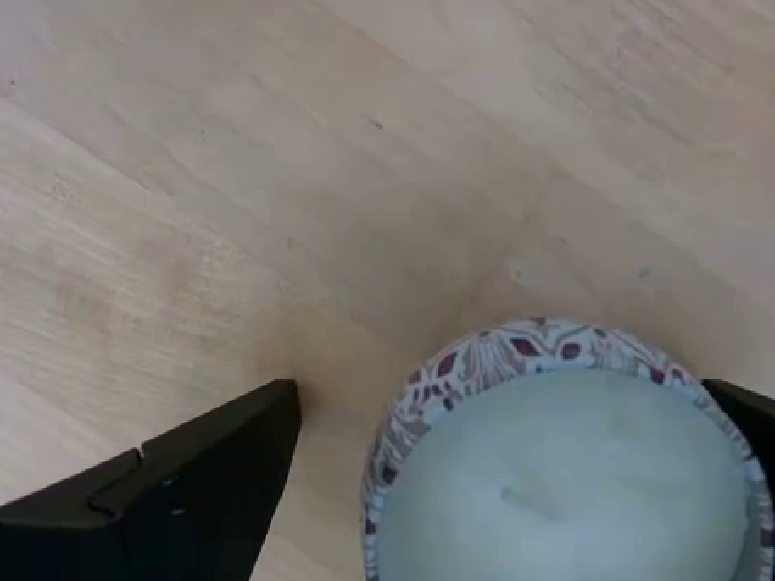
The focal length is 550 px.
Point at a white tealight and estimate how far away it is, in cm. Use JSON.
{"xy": [567, 498], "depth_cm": 8.4}
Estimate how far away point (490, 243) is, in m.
0.10
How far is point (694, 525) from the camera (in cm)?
8.4
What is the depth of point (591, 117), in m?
0.10
